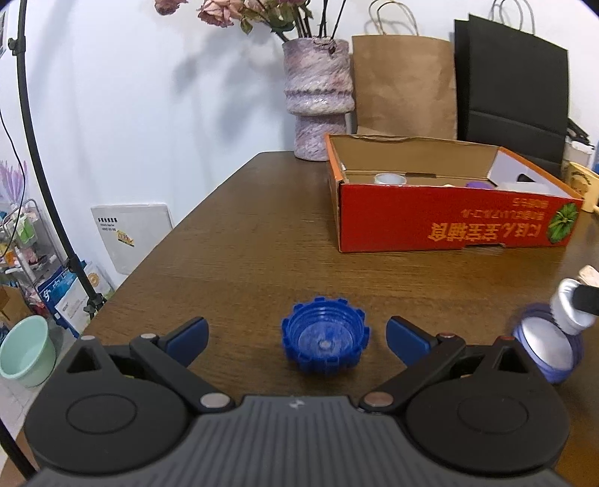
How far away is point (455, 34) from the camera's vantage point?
0.37m

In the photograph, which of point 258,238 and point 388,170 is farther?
point 388,170

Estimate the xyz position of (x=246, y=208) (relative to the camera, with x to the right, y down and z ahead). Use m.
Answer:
(-0.068, -0.055, 0.362)

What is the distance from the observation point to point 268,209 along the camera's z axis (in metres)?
0.35

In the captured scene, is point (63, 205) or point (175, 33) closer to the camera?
point (175, 33)

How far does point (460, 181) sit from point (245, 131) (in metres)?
0.49

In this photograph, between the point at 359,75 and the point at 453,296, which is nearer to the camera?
the point at 453,296

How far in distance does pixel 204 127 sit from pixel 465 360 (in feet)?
2.38

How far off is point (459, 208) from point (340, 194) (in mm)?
114

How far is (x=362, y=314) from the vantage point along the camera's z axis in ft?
0.56

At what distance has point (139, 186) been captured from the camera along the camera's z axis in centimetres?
78.3

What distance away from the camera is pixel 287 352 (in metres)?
0.16

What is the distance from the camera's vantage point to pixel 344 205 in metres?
0.23

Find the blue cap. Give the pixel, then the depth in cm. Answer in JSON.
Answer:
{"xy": [325, 338], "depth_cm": 16.9}

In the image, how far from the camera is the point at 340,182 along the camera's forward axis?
0.23 m

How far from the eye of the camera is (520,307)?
0.18 metres

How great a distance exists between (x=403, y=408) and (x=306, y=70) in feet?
1.63

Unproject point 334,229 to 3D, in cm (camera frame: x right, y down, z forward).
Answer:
(4.0, -2.3, 30.2)

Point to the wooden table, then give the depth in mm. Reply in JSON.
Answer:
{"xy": [243, 243], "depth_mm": 290}
